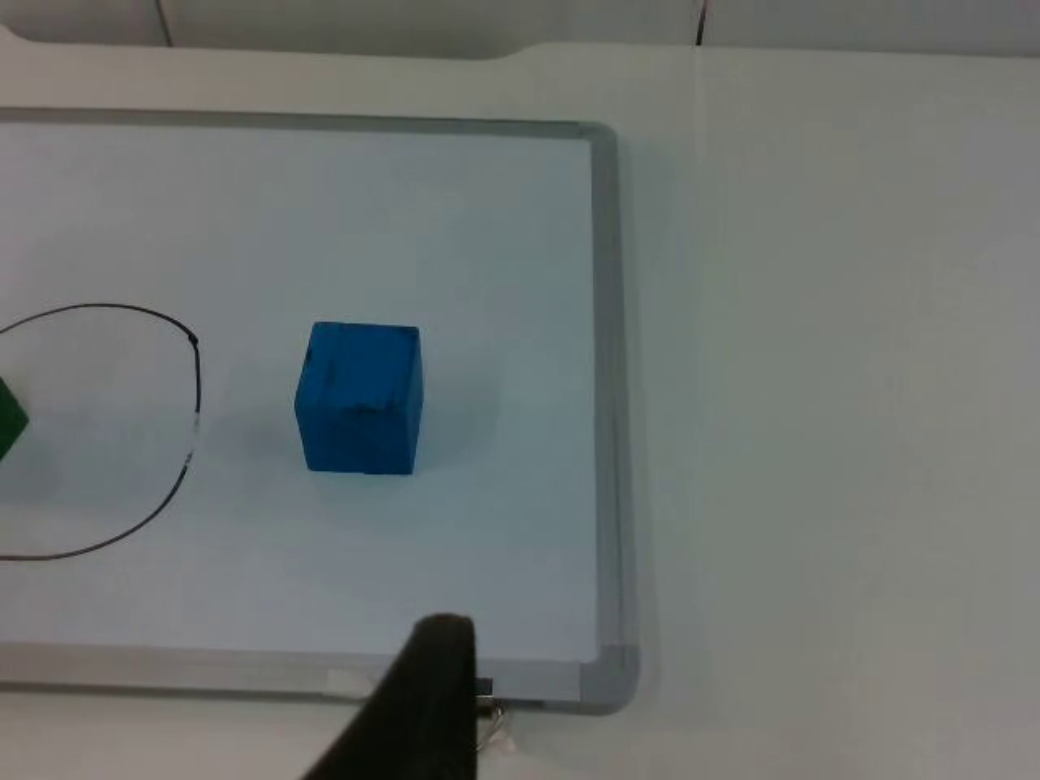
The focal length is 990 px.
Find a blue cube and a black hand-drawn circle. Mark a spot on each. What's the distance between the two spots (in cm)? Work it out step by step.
Blue cube: at (359, 394), depth ≈ 42.7 cm
Black hand-drawn circle: at (124, 307), depth ≈ 53.4 cm
Difference across the image ≈ 15.1 cm
Depth difference = 53.4 - 42.7 = 10.7 cm
Total distance = √(difference across the image² + depth difference²) = √(15.1² + 10.7²) = 18.5 cm
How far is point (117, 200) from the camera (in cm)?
59.1
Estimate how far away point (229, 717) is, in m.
0.396
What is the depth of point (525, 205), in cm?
58.8
